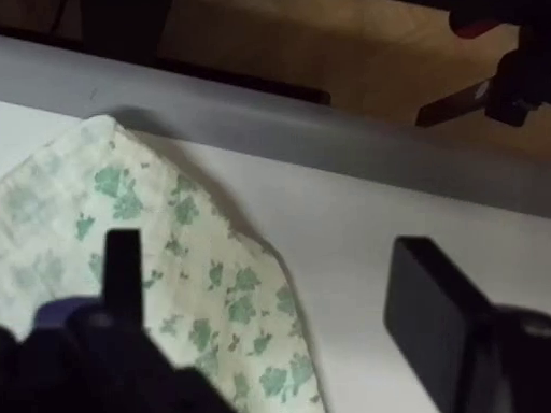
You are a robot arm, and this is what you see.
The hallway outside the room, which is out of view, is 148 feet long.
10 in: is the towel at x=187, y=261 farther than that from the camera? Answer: Yes.
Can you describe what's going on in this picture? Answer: A pale cloth with a green print lies on a white surface that has a grey edge. Dark gripper fingers reach in from the bottom of the view, and a brownish floor and some dark equipment can be seen beyond the edge.
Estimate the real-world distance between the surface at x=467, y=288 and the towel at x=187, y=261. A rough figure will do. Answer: Around 10 in.
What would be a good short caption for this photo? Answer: Gripper above a green-patterned cloth
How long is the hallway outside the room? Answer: The hallway is 148 feet long.
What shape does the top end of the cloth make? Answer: It comes to a blunt, pointed corner.
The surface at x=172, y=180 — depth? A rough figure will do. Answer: Around 15 in.
